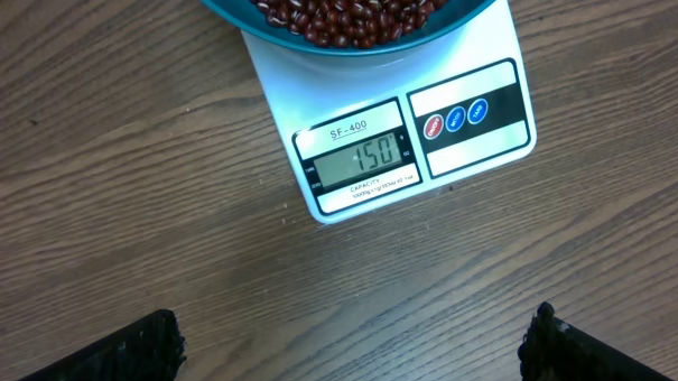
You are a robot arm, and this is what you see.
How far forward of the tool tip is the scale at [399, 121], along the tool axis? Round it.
15 cm.
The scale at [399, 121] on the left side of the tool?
No.
